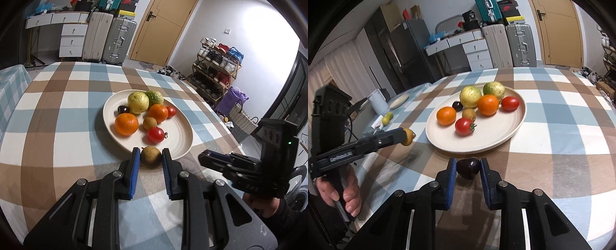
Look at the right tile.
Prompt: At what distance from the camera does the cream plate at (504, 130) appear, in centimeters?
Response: 19.7

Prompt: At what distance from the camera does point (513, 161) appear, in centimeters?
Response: 15.6

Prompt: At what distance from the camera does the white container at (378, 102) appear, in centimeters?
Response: 86.8

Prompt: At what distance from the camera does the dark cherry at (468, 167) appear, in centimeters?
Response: 12.7

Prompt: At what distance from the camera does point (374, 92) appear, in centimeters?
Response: 81.6

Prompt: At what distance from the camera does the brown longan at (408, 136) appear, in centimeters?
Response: 15.6

